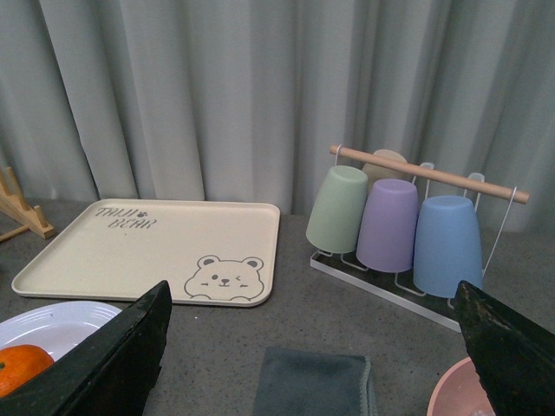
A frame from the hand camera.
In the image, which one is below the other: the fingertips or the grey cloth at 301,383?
the grey cloth at 301,383

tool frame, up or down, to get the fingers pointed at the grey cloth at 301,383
down

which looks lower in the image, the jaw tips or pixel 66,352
pixel 66,352

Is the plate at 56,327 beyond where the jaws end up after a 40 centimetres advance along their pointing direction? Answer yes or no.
no

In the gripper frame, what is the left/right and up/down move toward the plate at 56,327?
left by 27.8 centimetres / down by 26.0 centimetres

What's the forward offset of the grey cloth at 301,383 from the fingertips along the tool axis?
14.9 centimetres

